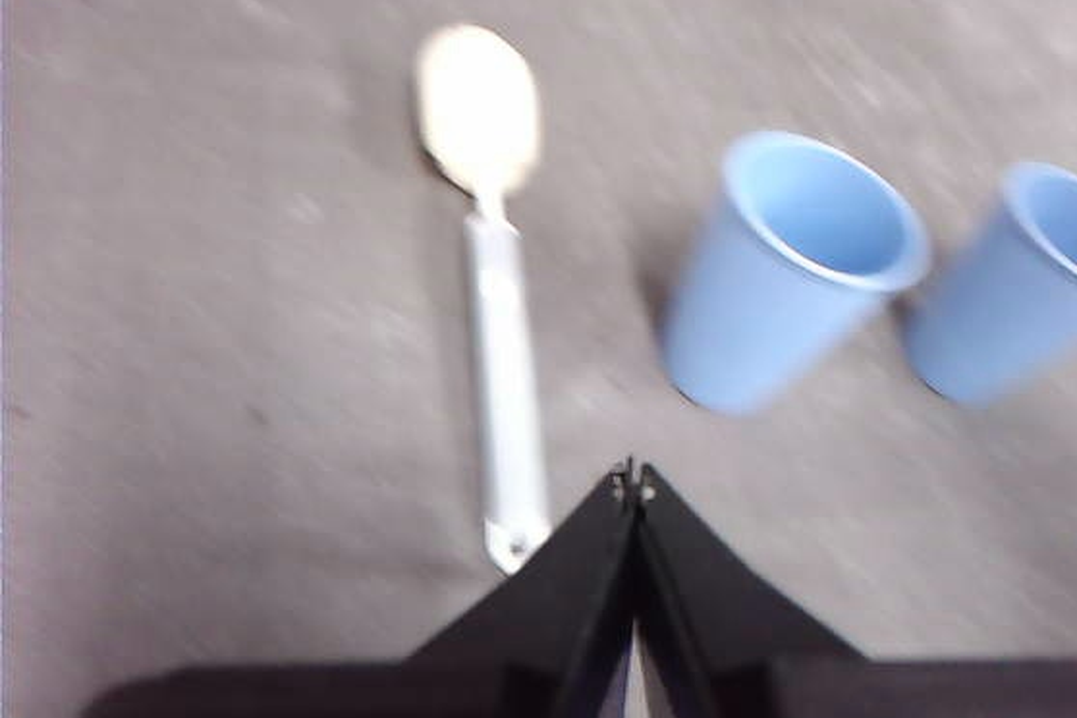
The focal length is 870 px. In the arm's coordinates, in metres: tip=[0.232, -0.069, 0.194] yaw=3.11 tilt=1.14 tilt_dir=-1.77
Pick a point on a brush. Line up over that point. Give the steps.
Brush: at (500, 358)
Where the gripper would land: below the image
Gap right in the image ≈ 0.002 m
Gap up in the image ≈ 0.160 m
Image right, in the arm's axes = (cos(yaw), sin(yaw)) = (cos(3.11), sin(3.11)) = (-1.000, 0.032)
Image up, in the arm's axes = (-sin(yaw), cos(yaw)) = (-0.032, -1.000)
Move = gap right × image right + gap up × image up = 0.002 × (-1.000, 0.032) + 0.160 × (-0.032, -1.000) = (-0.007, -0.160) m
Target = tip + move = (0.232, -0.069) + (-0.007, -0.160) = (0.225, -0.229) m
Length of the move = √((-0.007)² + (-0.160)²) = 0.160 m
Lined up before moving (within 0.02 m)? 0.160 ≥ 0.02, so no
